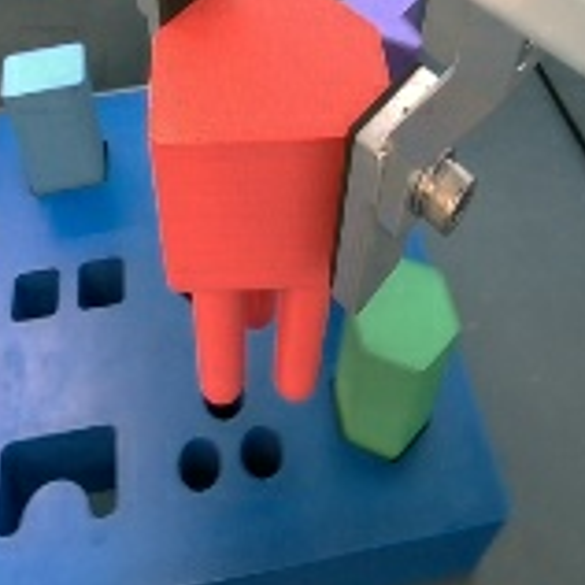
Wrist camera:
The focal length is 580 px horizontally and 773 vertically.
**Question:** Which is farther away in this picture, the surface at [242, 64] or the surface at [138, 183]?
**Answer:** the surface at [138, 183]

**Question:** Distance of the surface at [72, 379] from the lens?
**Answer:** 26 cm

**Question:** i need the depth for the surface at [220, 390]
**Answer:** 19 cm

